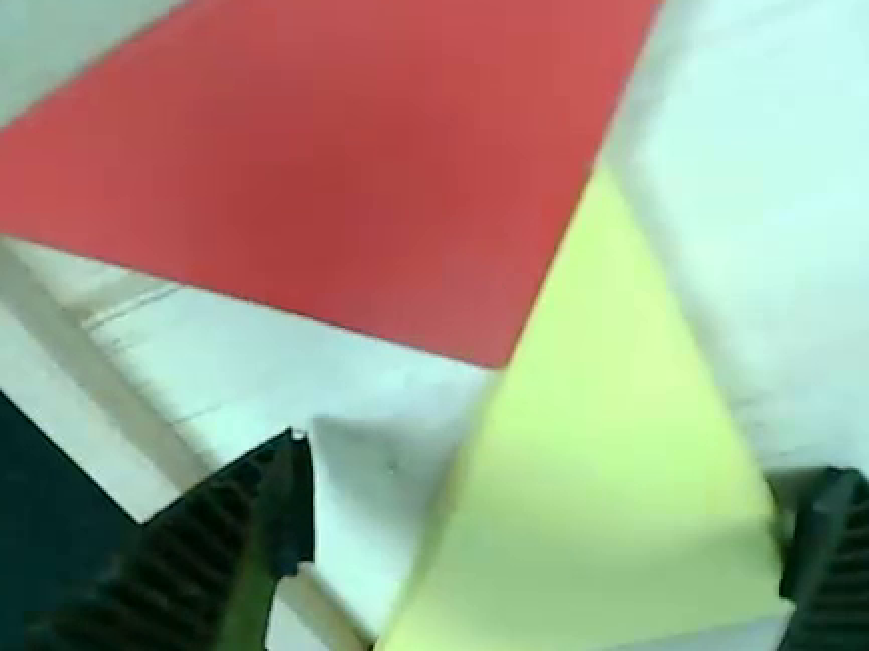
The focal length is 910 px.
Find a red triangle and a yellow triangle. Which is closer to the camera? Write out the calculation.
Red triangle: pixel (340, 115), depth ~ 10.2 cm
Yellow triangle: pixel (597, 477), depth ~ 12.9 cm
Compare the depths: 10.2 < 12.9
Closer: red triangle
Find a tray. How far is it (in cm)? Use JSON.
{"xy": [37, 334], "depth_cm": 12.5}
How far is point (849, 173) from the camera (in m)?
0.10
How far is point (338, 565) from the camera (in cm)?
15.6
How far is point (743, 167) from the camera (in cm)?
10.4
